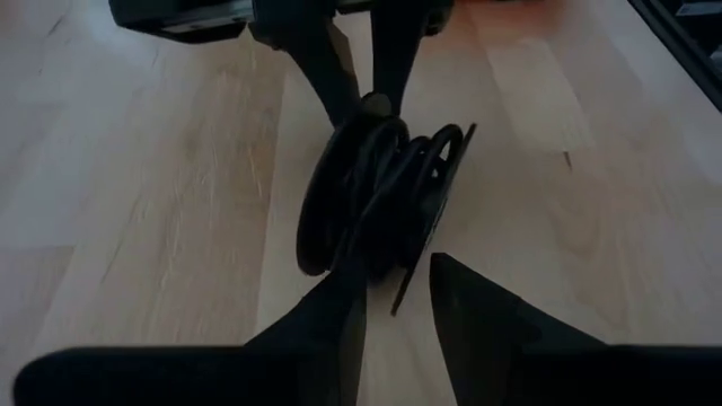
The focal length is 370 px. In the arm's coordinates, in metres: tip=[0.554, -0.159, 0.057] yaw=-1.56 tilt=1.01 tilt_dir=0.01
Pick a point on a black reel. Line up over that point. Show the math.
Black reel: pixel (377, 193)
Going straight down, the gripper lands at: (389, 320)
Error right in the image ≈ -0.007 m
Error up in the image ≈ 0.016 m
Image right, in the arm's axes = (cos(yaw), sin(yaw)) = (cos(-1.56), sin(-1.56)) = (0.011, -1.000)
Image up, in the arm's axes = (-sin(yaw), cos(yaw)) = (1.000, 0.011)
Move = error right * image right + error up * image up = -0.007 * (0.011, -1.000) + 0.016 * (1.000, 0.011) = (0.016, 0.007) m
Target = tip + move = (0.554, -0.159) + (0.016, 0.007) = (0.570, -0.152) m
Distance to move = sqrt(0.016^2 + 0.007^2) = 0.017 m
Lined up to begin with (within 0.02 m)? 0.017 < 0.02, so yes
